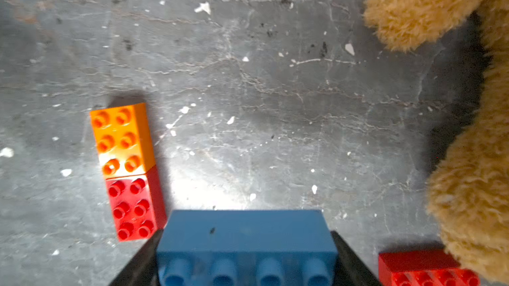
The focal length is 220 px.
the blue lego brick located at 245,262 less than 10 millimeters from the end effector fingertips No.
